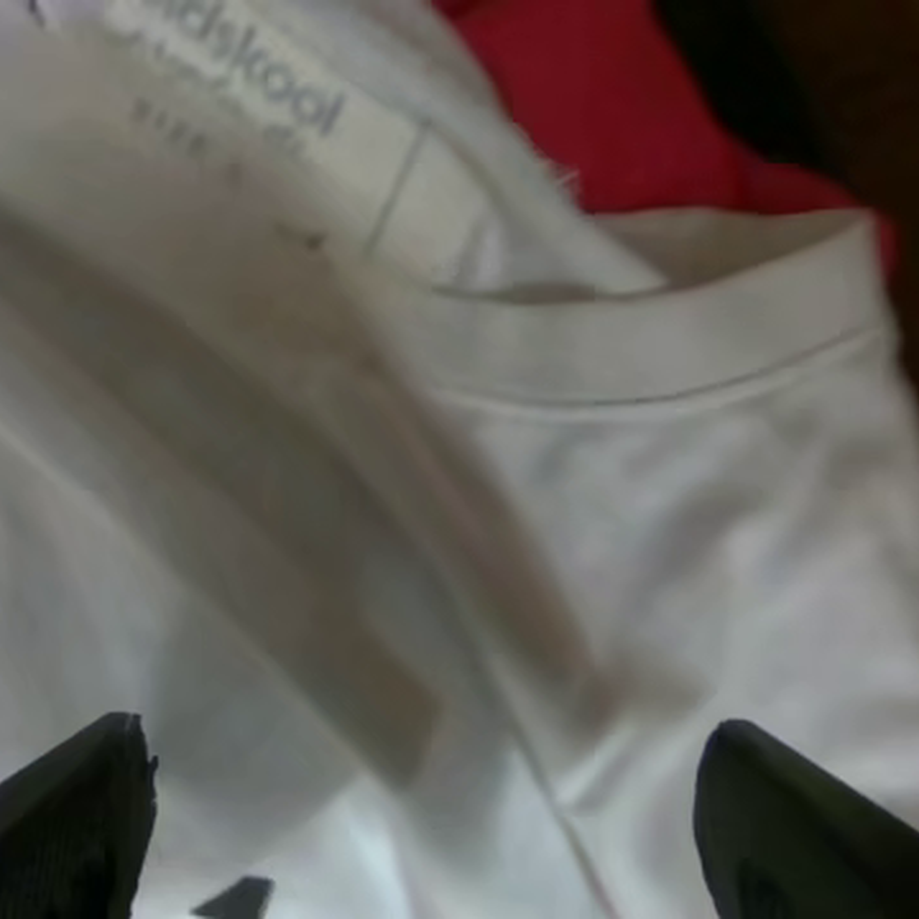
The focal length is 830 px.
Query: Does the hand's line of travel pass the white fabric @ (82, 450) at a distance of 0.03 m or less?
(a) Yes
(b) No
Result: (b)
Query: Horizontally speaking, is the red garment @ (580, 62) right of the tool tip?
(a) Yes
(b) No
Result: (a)
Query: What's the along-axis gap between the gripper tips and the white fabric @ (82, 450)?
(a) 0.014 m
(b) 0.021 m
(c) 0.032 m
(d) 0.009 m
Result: (c)
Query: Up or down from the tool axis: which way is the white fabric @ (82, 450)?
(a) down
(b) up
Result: (b)
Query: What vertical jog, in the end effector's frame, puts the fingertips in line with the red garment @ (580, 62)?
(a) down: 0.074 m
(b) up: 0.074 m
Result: (b)
